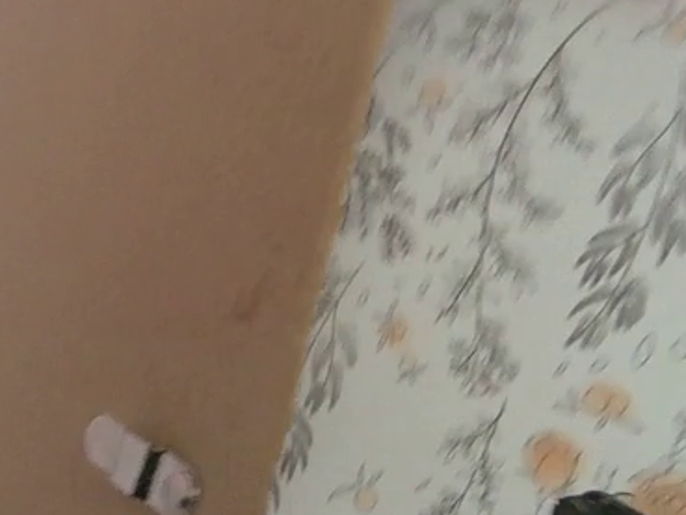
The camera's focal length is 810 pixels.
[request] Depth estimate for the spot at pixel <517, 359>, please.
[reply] Roughly 0.306 meters from the viewpoint.
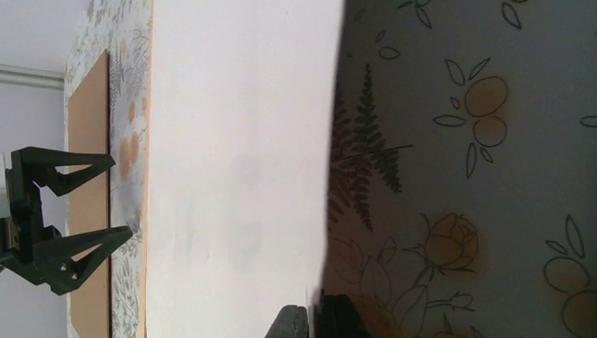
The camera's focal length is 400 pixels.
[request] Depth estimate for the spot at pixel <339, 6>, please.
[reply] Roughly 0.162 meters from the viewpoint.
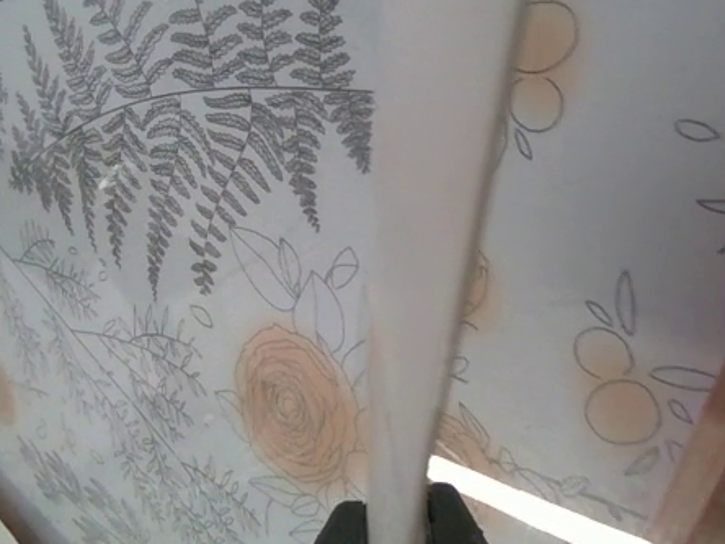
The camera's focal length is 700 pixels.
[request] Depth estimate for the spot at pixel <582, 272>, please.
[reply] Roughly 0.113 meters from the viewpoint.
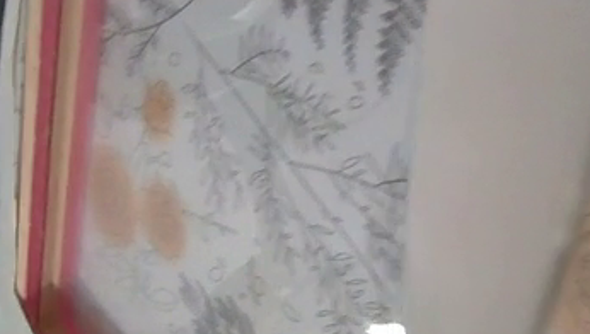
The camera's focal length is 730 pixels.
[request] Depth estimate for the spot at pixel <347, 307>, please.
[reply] Roughly 0.195 meters from the viewpoint.
